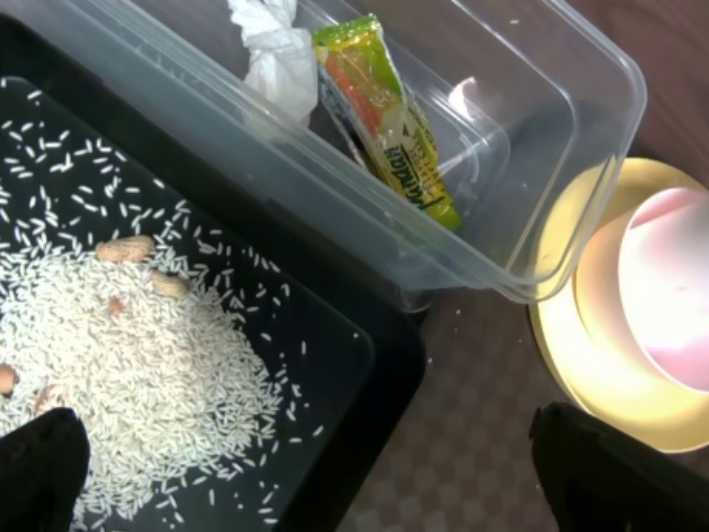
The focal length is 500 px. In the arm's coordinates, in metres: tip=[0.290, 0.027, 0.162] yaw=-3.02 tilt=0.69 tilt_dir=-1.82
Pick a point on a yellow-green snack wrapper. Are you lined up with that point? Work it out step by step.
Yellow-green snack wrapper: pixel (369, 101)
Where the gripper would land if lowered vertically: (207, 379)
Error right in the picture ~ 0.079 m
Error up in the picture ~ 0.151 m
Picture right, in the arm's axes = (cos(yaw), sin(yaw)) = (cos(-3.02), sin(-3.02)) = (-0.993, -0.121)
Picture up, in the arm's axes = (-sin(yaw), cos(yaw)) = (0.121, -0.993)
Move = error right * picture right + error up * picture up = 0.079 * (-0.993, -0.121) + 0.151 * (0.121, -0.993) = (-0.060, -0.160) m
Goal = tip + move = (0.290, 0.027) + (-0.060, -0.160) = (0.230, -0.133) m
Distance to move = sqrt((-0.060)**2 + (-0.160)**2) = 0.171 m
Lined up (within 0.02 m)? 0.171 >= 0.02, so no
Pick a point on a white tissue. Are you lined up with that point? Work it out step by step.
White tissue: pixel (282, 74)
Where the gripper would land if lowered vertically: (207, 379)
Error right in the picture ~ 0.026 m
Error up in the picture ~ 0.151 m
Picture right, in the arm's axes = (cos(yaw), sin(yaw)) = (cos(-3.02), sin(-3.02)) = (-0.993, -0.121)
Picture up, in the arm's axes = (-sin(yaw), cos(yaw)) = (0.121, -0.993)
Move = error right * picture right + error up * picture up = 0.026 * (-0.993, -0.121) + 0.151 * (0.121, -0.993) = (-0.008, -0.153) m
Goal = tip + move = (0.290, 0.027) + (-0.008, -0.153) = (0.282, -0.126) m
Distance to move = sqrt((-0.008)**2 + (-0.153)**2) = 0.153 m
Lined up (within 0.02 m)? 0.153 >= 0.02, so no
